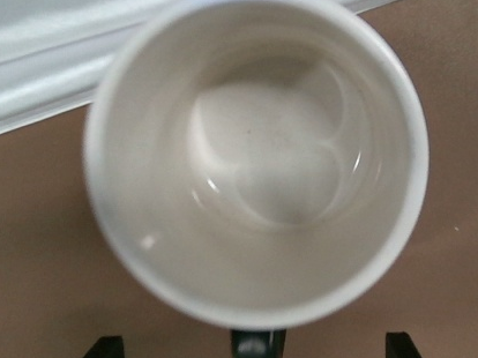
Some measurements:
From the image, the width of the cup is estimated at 13.9 centimeters.
